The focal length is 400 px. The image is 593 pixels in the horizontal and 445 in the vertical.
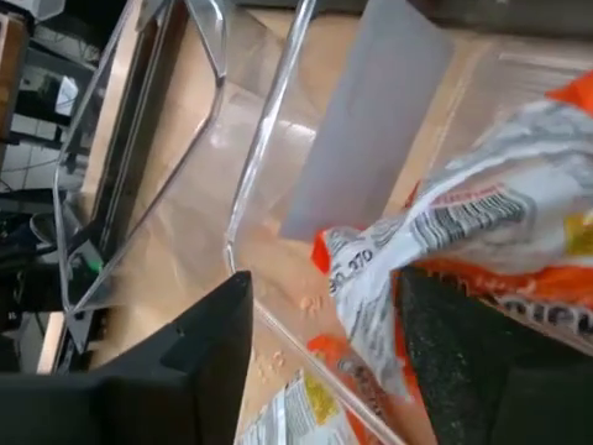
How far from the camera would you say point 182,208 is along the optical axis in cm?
39.8

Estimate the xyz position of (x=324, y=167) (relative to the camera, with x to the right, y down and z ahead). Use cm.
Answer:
(1.2, -2.4, 17.4)

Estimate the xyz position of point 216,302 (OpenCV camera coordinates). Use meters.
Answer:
(-0.016, 0.016, 0.081)

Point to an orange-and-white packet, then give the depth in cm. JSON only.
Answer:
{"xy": [509, 235], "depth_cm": 10.4}

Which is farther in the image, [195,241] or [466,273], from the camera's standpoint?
[195,241]

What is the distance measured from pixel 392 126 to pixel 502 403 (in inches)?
6.03

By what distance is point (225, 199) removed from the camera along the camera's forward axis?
1.140 feet

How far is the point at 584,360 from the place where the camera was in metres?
0.060

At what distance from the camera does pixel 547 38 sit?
0.599 ft

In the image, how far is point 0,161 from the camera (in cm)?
144.7

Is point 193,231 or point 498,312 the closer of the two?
point 498,312

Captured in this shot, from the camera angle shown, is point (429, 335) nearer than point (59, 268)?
Yes

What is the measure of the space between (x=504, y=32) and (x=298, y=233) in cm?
14.1

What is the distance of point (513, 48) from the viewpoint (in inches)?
7.60

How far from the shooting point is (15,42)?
1.366 metres

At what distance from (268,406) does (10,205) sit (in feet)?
5.826

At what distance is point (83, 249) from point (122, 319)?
0.362 feet

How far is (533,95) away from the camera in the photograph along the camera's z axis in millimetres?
185
